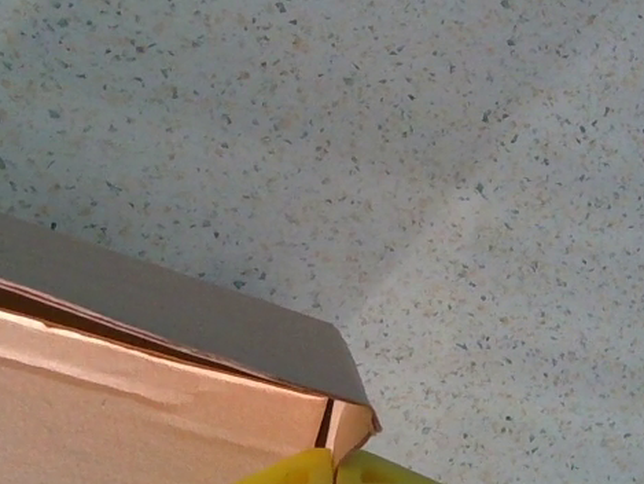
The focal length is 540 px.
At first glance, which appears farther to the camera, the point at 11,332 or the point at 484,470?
the point at 484,470

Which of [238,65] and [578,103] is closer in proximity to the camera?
[238,65]

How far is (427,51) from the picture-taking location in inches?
9.29

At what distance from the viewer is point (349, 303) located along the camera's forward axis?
219mm

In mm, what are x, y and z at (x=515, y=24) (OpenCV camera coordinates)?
(87, -97, 245)

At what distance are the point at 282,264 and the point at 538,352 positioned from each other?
120 mm

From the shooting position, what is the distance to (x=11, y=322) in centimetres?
10.2

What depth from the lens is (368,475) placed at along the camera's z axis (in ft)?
0.258

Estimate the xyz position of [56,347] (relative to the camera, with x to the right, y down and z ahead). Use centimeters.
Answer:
(-5.1, 2.0, 10.3)

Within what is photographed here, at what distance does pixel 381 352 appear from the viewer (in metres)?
0.219

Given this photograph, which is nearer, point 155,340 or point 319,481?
point 319,481

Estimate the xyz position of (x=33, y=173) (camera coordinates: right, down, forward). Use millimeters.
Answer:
(-107, -25, 201)

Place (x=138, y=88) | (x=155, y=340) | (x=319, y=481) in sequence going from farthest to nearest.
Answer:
(x=138, y=88)
(x=155, y=340)
(x=319, y=481)

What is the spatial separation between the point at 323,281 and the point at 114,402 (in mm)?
121

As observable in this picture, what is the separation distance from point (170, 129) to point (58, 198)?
0.049 meters

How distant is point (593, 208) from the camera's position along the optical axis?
245 millimetres

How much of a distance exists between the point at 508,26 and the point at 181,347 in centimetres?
21.7

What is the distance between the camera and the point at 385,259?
224mm

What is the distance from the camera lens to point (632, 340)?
24.3cm

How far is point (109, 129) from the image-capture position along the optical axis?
0.208 m

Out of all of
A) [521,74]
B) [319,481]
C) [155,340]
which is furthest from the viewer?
[521,74]

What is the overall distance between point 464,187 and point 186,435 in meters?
0.167

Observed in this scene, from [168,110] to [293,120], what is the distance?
0.161ft
